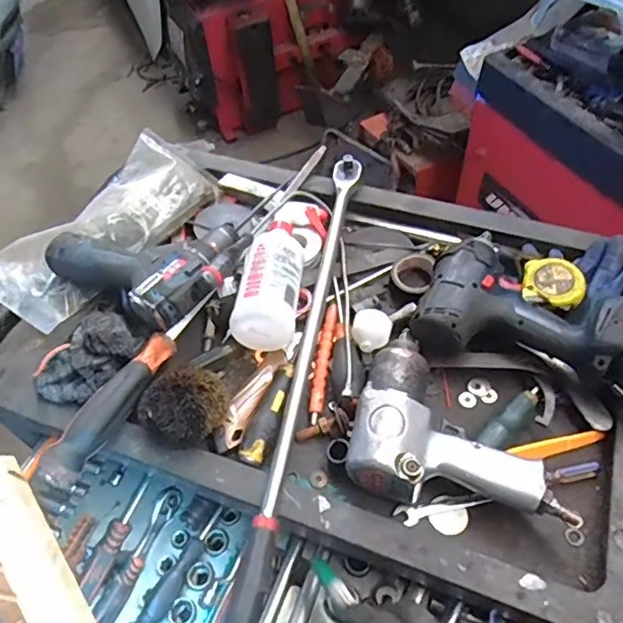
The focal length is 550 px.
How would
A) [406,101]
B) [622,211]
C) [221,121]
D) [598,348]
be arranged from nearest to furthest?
1. [598,348]
2. [622,211]
3. [406,101]
4. [221,121]

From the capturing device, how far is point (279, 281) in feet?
2.011

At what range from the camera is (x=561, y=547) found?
19.75 inches

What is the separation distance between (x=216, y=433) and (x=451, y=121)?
4.250 ft

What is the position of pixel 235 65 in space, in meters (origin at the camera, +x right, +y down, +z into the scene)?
(-0.303, -0.988, 2.222)

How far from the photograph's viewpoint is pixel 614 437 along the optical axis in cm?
54.3

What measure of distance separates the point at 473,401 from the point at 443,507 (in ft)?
0.407

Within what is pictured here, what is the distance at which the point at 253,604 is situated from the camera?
1.483ft

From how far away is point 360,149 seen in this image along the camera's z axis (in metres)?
1.699

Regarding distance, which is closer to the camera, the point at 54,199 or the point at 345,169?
the point at 345,169

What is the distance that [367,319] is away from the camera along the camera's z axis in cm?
63.1

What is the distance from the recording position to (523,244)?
70.9cm

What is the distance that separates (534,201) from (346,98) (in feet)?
3.631

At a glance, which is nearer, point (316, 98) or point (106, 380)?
point (106, 380)

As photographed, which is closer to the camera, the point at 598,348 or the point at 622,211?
the point at 598,348

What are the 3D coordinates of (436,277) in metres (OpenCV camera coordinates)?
(0.141, -0.038, 0.624)

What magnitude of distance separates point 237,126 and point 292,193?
1.789 metres

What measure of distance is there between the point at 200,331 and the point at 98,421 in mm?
155

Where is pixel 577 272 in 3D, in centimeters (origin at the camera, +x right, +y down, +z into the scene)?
(30.9, -4.5, 64.3)

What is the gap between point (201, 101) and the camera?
2.390 m

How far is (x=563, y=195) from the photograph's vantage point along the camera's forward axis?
3.804 feet

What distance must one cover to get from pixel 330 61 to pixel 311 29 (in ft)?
0.458

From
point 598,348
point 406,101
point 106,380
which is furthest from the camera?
point 406,101
